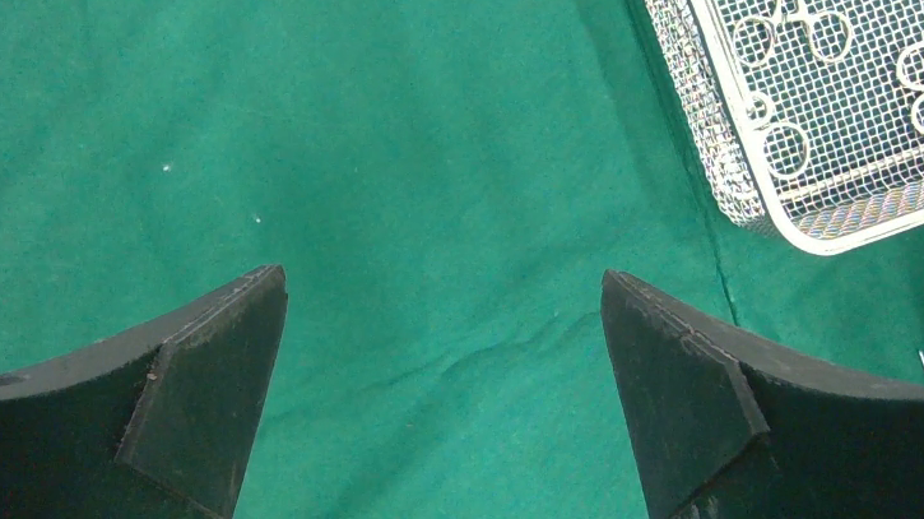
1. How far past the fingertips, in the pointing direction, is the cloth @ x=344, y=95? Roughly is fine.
Close to 0.17 m.
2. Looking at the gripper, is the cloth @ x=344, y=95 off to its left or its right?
Left, that's it.
